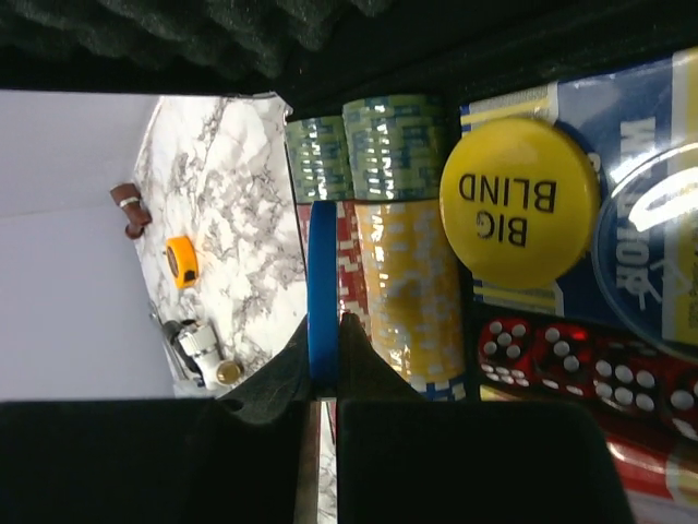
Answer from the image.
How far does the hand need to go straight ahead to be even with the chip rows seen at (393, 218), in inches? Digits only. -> 1
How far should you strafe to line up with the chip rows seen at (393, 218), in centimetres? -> right 2
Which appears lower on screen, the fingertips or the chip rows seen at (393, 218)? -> The fingertips
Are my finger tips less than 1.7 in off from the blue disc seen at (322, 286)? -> No
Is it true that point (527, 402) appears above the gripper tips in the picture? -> No
